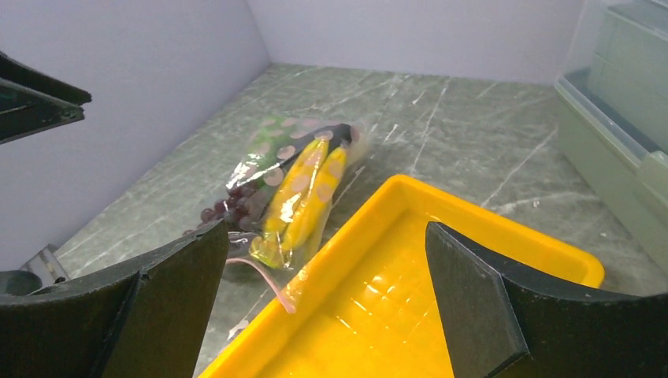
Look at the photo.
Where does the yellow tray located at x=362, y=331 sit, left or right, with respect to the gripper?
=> right
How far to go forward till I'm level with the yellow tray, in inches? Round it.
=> 2
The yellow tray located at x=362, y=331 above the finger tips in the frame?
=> no
